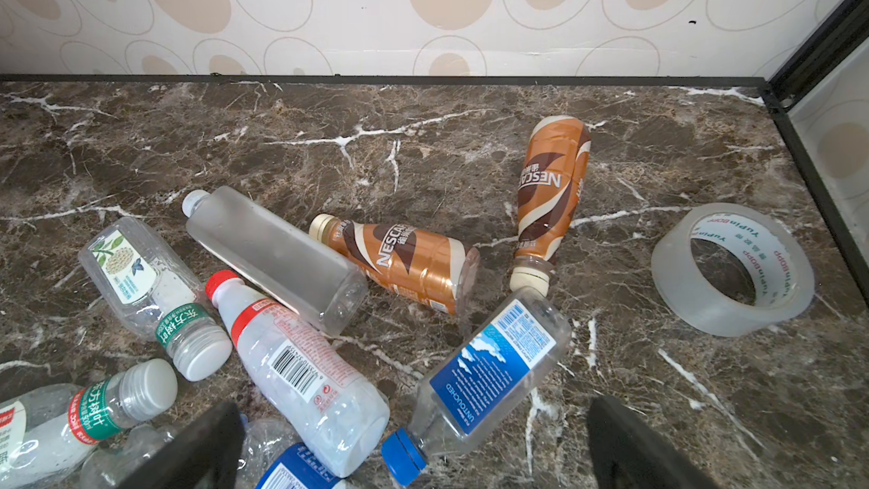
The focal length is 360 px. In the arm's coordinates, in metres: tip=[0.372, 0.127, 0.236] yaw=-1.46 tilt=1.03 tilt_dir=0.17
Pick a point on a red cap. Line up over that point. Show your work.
Red cap: pixel (218, 281)
Where the gripper would land: (436, 438)
Offset right in the image ≈ -0.196 m
Offset up in the image ≈ 0.119 m
Image right, in the arm's axes = (cos(yaw), sin(yaw)) = (cos(-1.46), sin(-1.46)) = (0.111, -0.994)
Image up, in the arm's axes = (-sin(yaw), cos(yaw)) = (0.994, 0.111)
Move = offset right × image right + offset up × image up = -0.196 × (0.111, -0.994) + 0.119 × (0.994, 0.111) = (0.097, 0.208) m
Target = tip + move = (0.372, 0.127) + (0.097, 0.208) = (0.469, 0.335) m
Length of the move = √(0.097² + 0.208²) = 0.230 m
Lined up to begin with (within 0.02 m)? 0.230 ≥ 0.02, so no
